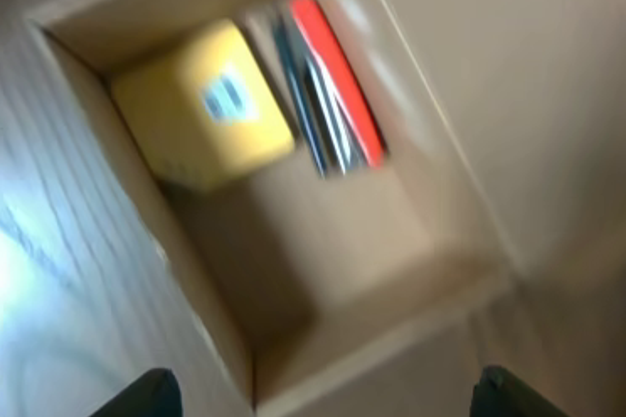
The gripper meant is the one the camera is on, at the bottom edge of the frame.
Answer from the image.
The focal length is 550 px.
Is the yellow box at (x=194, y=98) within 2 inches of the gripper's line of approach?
no
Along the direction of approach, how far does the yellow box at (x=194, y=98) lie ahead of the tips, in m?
0.231
